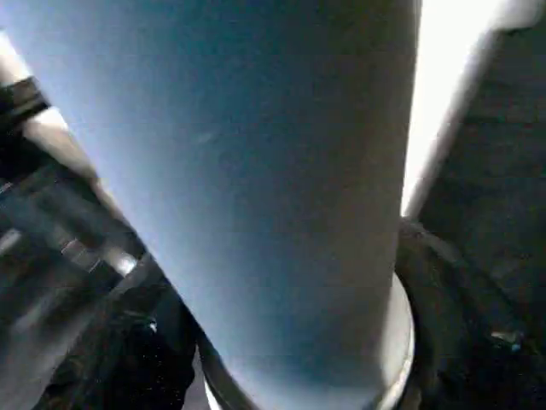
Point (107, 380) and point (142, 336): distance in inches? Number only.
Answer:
0.4
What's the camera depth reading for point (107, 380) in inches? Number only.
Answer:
2.4
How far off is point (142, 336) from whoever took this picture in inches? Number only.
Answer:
2.7
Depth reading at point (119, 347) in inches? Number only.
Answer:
2.6
